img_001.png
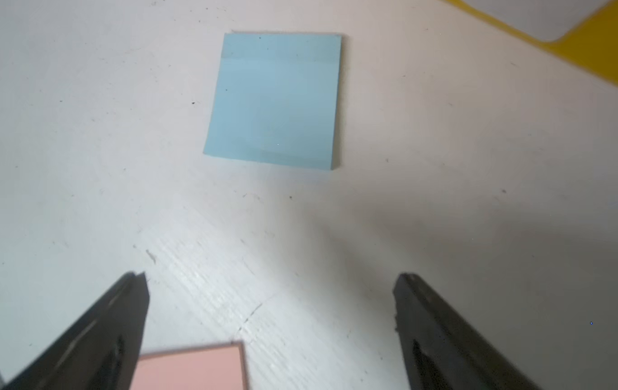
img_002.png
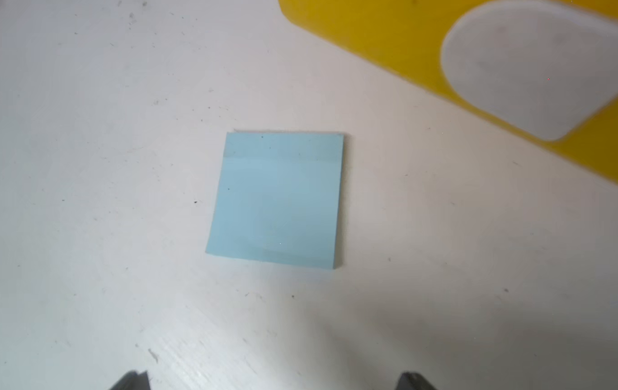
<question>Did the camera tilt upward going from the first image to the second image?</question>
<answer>yes</answer>
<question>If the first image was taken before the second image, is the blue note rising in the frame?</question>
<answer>no</answer>
